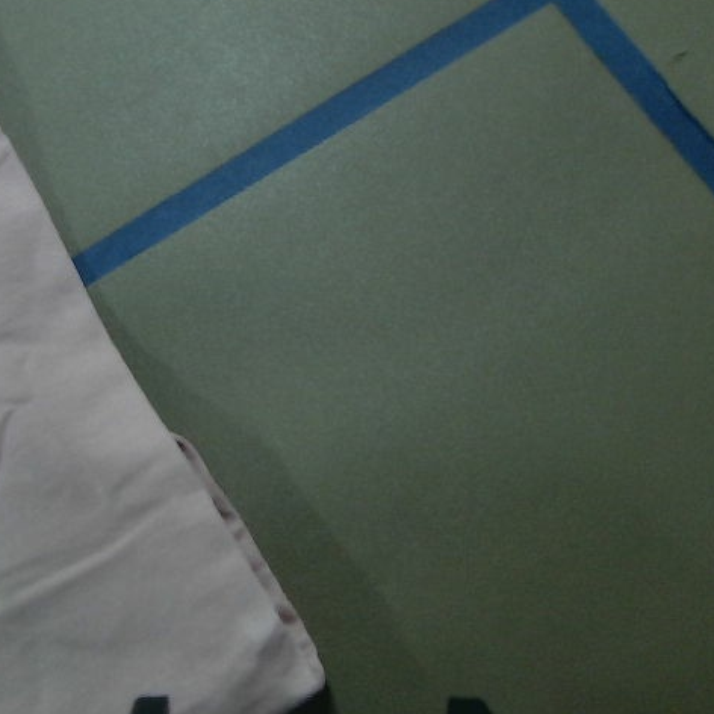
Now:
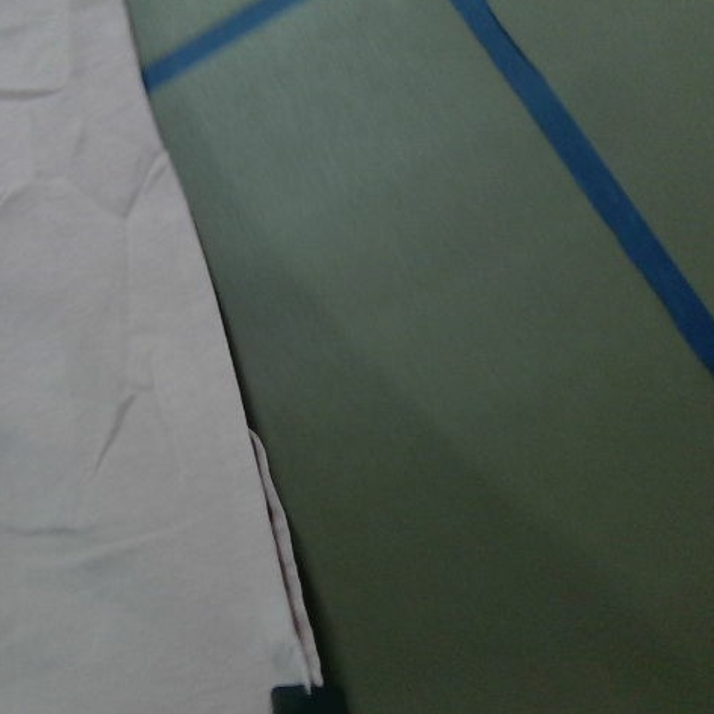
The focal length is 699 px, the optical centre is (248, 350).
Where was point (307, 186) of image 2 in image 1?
[449, 319]
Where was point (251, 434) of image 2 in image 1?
moved
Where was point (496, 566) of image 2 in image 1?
out of view
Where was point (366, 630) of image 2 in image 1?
out of view
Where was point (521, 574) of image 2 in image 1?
out of view
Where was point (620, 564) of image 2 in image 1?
out of view
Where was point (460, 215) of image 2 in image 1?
[657, 357]
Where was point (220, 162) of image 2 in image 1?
[329, 287]
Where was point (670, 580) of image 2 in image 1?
out of view
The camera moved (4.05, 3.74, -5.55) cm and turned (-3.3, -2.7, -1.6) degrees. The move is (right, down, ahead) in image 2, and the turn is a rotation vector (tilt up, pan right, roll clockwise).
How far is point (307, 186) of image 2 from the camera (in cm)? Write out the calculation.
Match in image 1: (449, 319)
Lens distortion: small
Without the rotation = (449, 319) rotated by (3.3, 2.7, 1.6) degrees = (487, 284)
Parallax in x = 487 - 307 = 180 px
Pixels from centre = 487 - 248 = 239 px
Depth = (focal length * move right - pixels from centre * move ahead) / parallax = (699 * 4.05 - 239 * (-5.55)) / 180 = (2830.95 - (-1326.45)) / 180 = 4157.4 / 180 = 23.1 cm
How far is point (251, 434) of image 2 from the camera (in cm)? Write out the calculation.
Match in image 1: it moved, so can't triangulate
Depth ~ 22.1 cm
